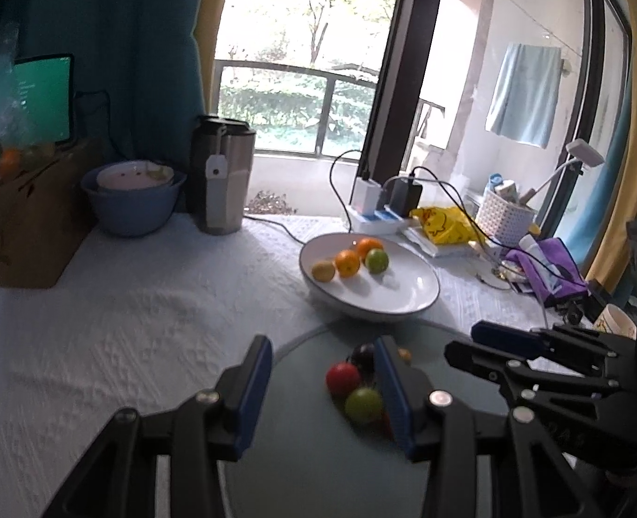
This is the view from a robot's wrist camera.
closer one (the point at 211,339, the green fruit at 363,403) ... green fruit at 363,403
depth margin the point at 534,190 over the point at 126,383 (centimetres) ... 28.9
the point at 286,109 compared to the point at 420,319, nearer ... point at 420,319
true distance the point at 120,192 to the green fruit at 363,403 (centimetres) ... 34.9
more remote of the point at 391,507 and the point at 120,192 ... point at 120,192
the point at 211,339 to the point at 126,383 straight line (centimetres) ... 9.1
